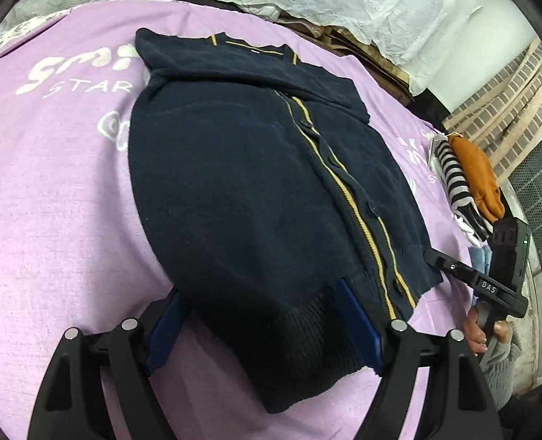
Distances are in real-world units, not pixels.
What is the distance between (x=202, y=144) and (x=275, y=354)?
0.445 feet

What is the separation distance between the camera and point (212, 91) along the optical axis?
176 mm

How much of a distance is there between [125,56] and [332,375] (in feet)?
1.074

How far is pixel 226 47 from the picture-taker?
0.256 meters

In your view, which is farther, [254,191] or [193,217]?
[254,191]

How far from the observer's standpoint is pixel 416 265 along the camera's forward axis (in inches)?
7.44

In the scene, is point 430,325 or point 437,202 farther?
point 437,202

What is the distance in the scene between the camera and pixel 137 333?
2.45 inches

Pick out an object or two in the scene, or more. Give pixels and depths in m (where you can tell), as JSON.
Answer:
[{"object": "small navy knit cardigan", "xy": [252, 188], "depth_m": 0.139}, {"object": "brick-pattern wall", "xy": [512, 105]}, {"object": "purple cloth", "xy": [50, 203]}]

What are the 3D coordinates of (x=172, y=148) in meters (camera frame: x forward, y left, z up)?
(0.128, 0.063, 0.046)

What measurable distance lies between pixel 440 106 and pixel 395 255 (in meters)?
1.201

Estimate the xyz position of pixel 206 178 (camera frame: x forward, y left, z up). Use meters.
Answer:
(0.129, 0.039, 0.025)

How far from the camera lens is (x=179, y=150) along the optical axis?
130mm

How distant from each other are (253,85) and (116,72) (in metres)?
0.148

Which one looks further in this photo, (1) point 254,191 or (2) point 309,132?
(2) point 309,132

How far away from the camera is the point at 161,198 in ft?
0.362

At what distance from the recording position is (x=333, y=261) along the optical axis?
130mm

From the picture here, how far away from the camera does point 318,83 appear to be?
30.4 cm
